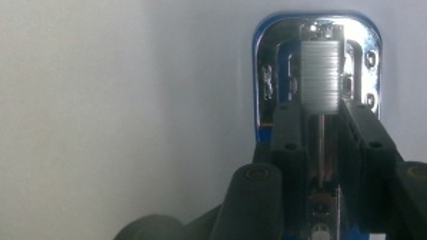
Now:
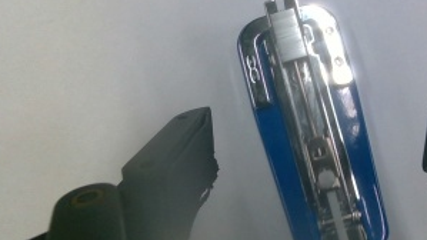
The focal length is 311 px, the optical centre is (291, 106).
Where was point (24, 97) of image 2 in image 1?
out of view
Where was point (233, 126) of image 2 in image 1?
[228, 132]
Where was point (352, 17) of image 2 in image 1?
[401, 39]
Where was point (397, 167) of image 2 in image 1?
hidden
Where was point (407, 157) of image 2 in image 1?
hidden
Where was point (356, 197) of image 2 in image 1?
out of view
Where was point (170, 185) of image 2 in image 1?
on the gripper
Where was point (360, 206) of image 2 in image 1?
out of view
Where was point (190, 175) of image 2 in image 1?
on the gripper
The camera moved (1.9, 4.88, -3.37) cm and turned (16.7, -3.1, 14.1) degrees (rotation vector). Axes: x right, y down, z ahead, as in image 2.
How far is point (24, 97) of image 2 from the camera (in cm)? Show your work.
Match in image 1: out of view, so can't triangulate
Depth ≈ 18.2 cm
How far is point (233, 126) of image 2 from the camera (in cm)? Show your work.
Match in image 1: (228, 132)
Lens distortion: small
With the camera's turn undone = (228, 132) rotated by (-16.7, 3.1, -14.1) degrees = (262, 241)
Shift in y = 241 - 126 = 115 px
Pixels from centre = 241 - 106 = 135 px
Depth = (focal length * move down - pixels from centre * move ahead) / shift = (311 * 4.88 - 135 * (-3.37)) / 115 = (1517.68 - (-454.95)) / 115 = 1972.63 / 115 = 17.2 cm
